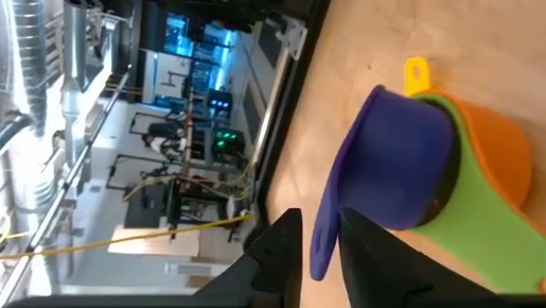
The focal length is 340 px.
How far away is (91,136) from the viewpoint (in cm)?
480.5

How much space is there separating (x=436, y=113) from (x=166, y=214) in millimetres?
4355

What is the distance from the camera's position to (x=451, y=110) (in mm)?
164

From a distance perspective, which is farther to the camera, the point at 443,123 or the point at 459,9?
the point at 459,9

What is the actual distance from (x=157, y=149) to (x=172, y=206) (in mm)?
1100

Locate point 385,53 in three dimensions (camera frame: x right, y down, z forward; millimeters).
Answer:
(113, -101, 343)

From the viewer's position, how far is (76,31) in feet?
15.242

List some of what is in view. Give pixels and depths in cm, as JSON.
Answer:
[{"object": "orange cup", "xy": [506, 156], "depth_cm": 16.4}, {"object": "green cup", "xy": [479, 229], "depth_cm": 14.8}, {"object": "yellow cup", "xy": [415, 75], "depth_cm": 27.1}, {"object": "dark blue cup", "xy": [400, 171], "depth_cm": 15.1}]

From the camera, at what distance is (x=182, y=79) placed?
5.207 meters

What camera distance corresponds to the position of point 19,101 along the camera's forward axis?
4.133 metres

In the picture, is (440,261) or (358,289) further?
(440,261)

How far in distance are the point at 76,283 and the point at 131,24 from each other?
11.749 ft

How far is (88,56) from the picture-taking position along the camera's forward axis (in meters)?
4.863

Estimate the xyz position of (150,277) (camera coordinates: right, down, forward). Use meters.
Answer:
(-1.649, 1.661, 4.608)

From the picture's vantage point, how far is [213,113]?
5304 mm

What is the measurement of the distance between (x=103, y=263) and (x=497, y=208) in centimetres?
517.1

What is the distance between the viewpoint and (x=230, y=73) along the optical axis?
5439 mm

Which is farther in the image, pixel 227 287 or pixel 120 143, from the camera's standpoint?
pixel 120 143
